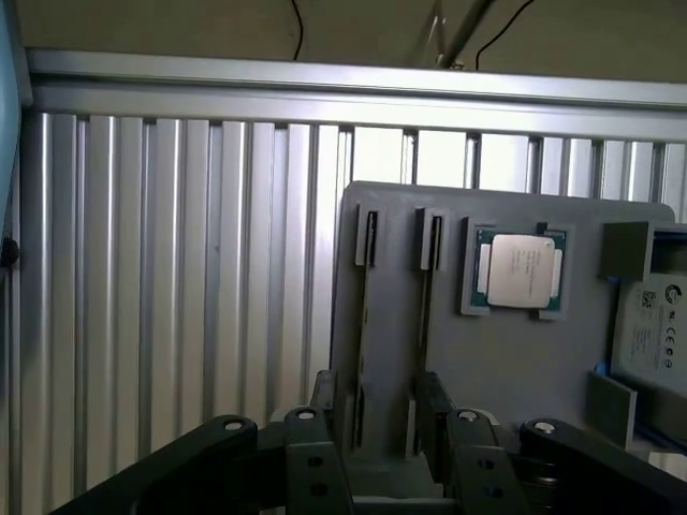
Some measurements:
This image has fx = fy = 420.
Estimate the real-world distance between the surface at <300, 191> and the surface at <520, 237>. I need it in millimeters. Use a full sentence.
Between the surface at <300, 191> and the surface at <520, 237>, the distance is 134mm.
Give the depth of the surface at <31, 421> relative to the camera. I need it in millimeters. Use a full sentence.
In this image, the depth of the surface at <31, 421> is roughly 262mm.
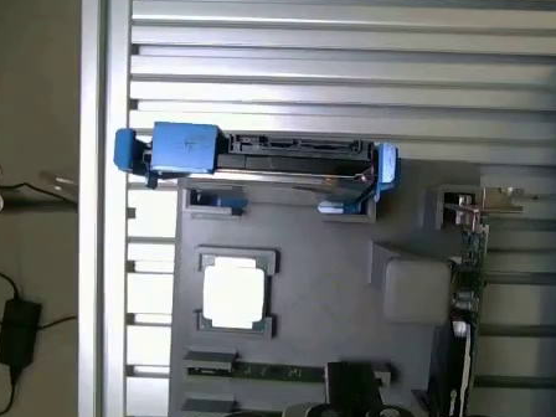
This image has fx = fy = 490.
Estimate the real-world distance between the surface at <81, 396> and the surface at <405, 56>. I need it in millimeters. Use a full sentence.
Between the surface at <81, 396> and the surface at <405, 56>, the distance is 352mm.
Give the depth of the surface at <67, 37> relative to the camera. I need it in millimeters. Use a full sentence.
In this image, the depth of the surface at <67, 37> is roughly 1297mm.
